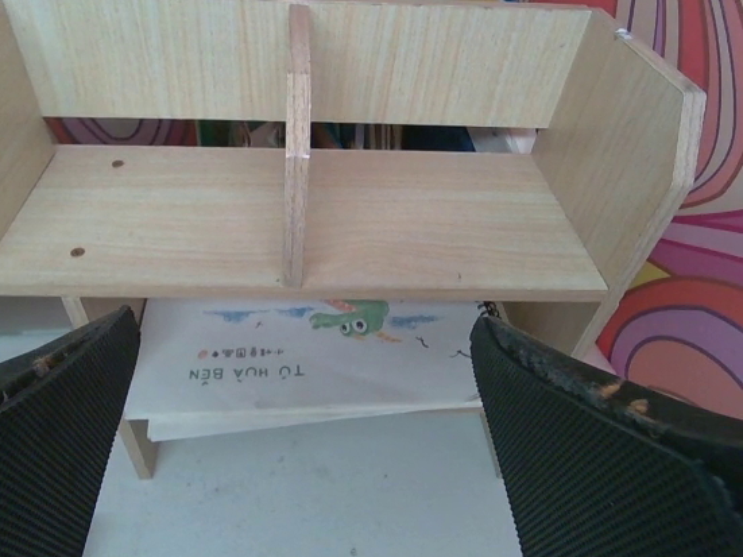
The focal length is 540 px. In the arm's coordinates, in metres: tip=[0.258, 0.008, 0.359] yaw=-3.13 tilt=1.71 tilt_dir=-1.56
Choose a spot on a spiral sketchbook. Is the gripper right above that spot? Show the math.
Spiral sketchbook: pixel (225, 367)
Spot straight below the gripper: (299, 495)
Error right in the image ≈ -0.055 m
Error up in the image ≈ 0.144 m
Image right, in the arm's axes = (cos(yaw), sin(yaw)) = (cos(-3.13), sin(-3.13)) = (-1.000, -0.012)
Image up, in the arm's axes = (-sin(yaw), cos(yaw)) = (0.012, -1.000)
Move = error right × image right + error up × image up = -0.055 × (-1.000, -0.012) + 0.144 × (0.012, -1.000) = (0.057, -0.143) m
New position = tip + move = (0.258, 0.008) + (0.057, -0.143) = (0.315, -0.135) m
Distance to move = √(0.057² + (-0.143)²) = 0.154 m
Lined up (within 0.02 m)? 0.154 ≥ 0.02, so no
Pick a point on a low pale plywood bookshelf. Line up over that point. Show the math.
Low pale plywood bookshelf: pixel (546, 232)
Spot straight below the gripper: (299, 495)
Error right in the image ≈ 0.158 m
Error up in the image ≈ 0.171 m
Image right, in the arm's axes = (cos(yaw), sin(yaw)) = (cos(-3.13), sin(-3.13)) = (-1.000, -0.012)
Image up, in the arm's axes = (-sin(yaw), cos(yaw)) = (0.012, -1.000)
Move = error right × image right + error up × image up = 0.158 × (-1.000, -0.012) + 0.171 × (0.012, -1.000) = (-0.156, -0.173) m
New position = tip + move = (0.258, 0.008) + (-0.156, -0.173) = (0.102, -0.165) m
Distance to move = √((-0.156)² + (-0.173)²) = 0.233 m
Lined up to begin with (within 0.02 m)? 0.233 ≥ 0.02, so no
